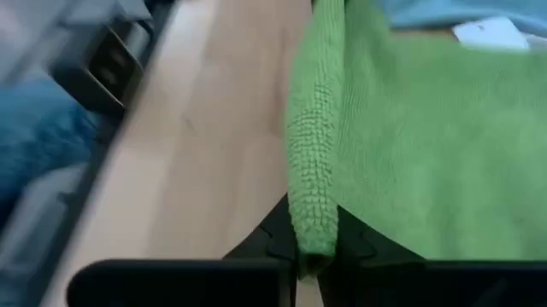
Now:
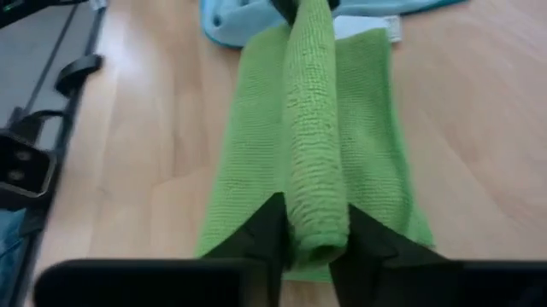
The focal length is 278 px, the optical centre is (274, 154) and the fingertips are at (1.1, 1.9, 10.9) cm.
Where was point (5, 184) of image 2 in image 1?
[96, 80]
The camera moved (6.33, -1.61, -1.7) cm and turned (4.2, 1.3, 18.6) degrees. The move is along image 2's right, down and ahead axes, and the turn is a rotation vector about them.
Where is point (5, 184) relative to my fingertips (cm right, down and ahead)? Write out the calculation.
Match in image 1: (96, 80)
Lens distortion: small
Without the rotation = (96, 80) rotated by (-4.2, -1.3, -18.6) degrees = (77, 162)
Disparity in x = 77 - 5 = 72 px
Pixels from centre = 77 - 274 = -197 px
Depth = (focal length * move right - pixels from centre * move ahead) / disparity = (278 * 6.33 - (-197) * (-1.7)) / 72 = (1759.74 - 334.9) / 72 = 1424.84 / 72 = 19.8 cm
Right of the camera: about -19.4 cm
Down from the camera: about 2.1 cm
Offset = (right, down, depth) - fingertips = (-19.4, 2.1, 19.8) - (1.1, 1.9, 10.9) = (-20.5, 0.2, 8.9) cm
Is that point where the fingertips would close? no
